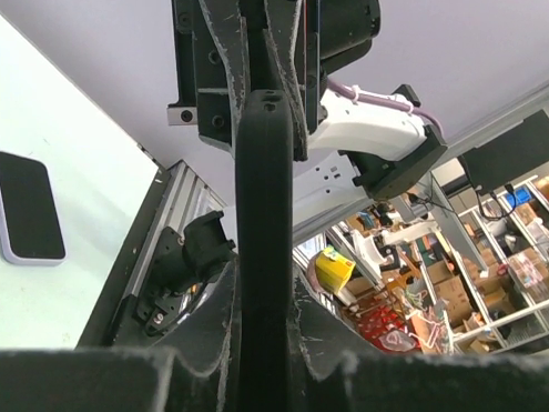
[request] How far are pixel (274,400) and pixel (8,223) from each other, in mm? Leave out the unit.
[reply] 539
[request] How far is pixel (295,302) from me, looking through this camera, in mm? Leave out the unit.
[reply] 98
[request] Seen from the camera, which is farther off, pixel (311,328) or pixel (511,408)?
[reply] pixel (311,328)
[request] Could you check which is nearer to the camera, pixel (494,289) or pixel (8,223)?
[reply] pixel (8,223)
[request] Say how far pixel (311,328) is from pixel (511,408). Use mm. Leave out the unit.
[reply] 54
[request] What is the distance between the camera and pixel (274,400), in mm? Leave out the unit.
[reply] 50
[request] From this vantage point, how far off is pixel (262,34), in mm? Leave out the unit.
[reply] 172
